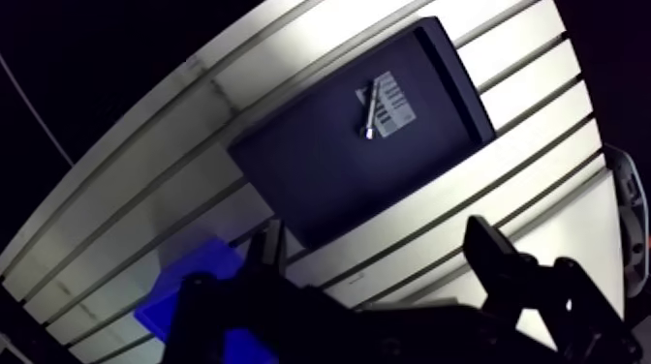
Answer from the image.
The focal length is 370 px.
Is the surface at (482,202) or the slim silver bolt at (368,111) the nearer one?
[A] the slim silver bolt at (368,111) [B] the surface at (482,202)
A
Is the surface at (577,218) or the white label at (394,98) the nearer one?
[A] the white label at (394,98) [B] the surface at (577,218)
A
In three-dimensional space, how far apart are the slim silver bolt at (368,111) and the bin at (205,259)?
[A] 7cm [B] 12cm [C] 4cm [D] 20cm
D
